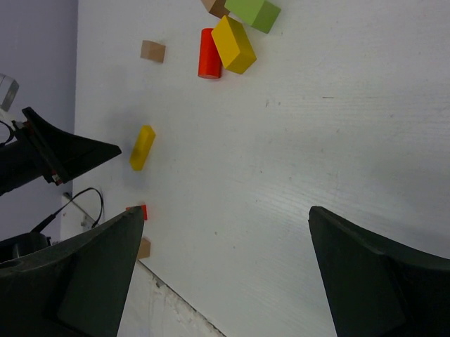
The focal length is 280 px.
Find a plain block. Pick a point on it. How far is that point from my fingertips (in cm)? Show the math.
Where the fingertips would meet: at (228, 206), depth ≈ 14.9 cm
Plain block: at (152, 50), depth ≈ 39.0 cm
Forward = object depth - fingertip depth = 39.0 - 14.9 = 24.1 cm
Right of the fingertips ≈ -11.0 cm
Down from the fingertips ≈ -19.1 cm
Total distance = √(forward² + right² + down²) = √(24.1² + (-11.0)² + (-19.1)²) = 32.7 cm
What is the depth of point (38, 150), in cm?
34.7
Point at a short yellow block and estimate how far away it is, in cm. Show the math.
Position in the image: (235, 49)
Edge pixels: (222, 19), (244, 71)
Size in the image = √((244 - 222)² + (71 - 19)²) = 56 px
Actual size ≈ 5.5 cm
Distance from the camera = focal length × actual size / size in the image = 280 × 5.5 / 56 = 27.5 cm
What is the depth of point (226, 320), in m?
0.31
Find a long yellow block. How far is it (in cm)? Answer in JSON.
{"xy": [145, 137], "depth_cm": 41.7}
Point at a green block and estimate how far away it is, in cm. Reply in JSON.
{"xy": [258, 13], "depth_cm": 24.3}
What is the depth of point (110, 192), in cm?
55.3
